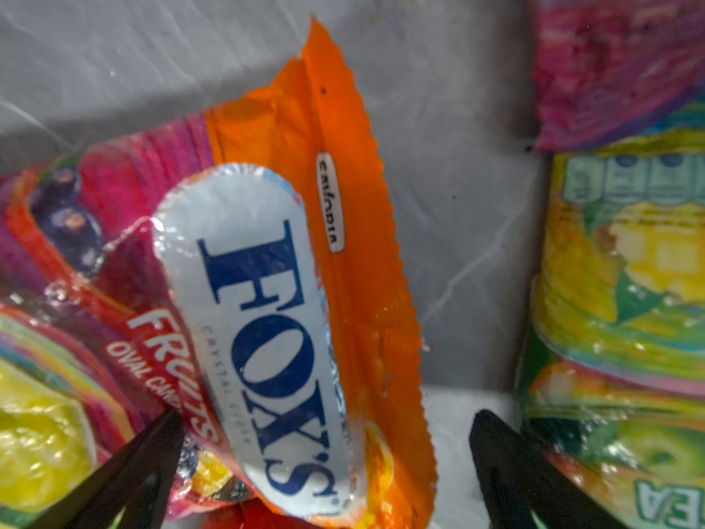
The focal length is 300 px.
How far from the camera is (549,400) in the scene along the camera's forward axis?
0.319 feet

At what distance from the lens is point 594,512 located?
0.210 feet

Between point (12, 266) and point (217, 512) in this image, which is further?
point (217, 512)

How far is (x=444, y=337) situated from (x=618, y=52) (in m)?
0.081

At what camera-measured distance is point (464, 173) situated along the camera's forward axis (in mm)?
92

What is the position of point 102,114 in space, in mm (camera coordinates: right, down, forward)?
(-76, -42, 82)

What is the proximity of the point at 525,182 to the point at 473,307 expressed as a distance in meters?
0.040

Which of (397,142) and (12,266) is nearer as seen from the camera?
(12,266)

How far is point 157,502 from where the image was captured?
78 mm

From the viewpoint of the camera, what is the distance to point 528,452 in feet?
0.258

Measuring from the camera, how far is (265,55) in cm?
8.0

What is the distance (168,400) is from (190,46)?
0.299 ft

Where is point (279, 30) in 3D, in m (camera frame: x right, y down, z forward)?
(-0.020, -0.060, 0.078)

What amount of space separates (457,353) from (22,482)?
0.446 ft

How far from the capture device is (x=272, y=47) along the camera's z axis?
79 mm

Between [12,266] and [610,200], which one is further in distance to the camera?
[610,200]

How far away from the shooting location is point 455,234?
9.8 centimetres

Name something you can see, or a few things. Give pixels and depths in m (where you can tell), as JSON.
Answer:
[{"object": "green candy bag", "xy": [645, 298], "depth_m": 0.084}, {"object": "orange candy bag", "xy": [261, 298]}]
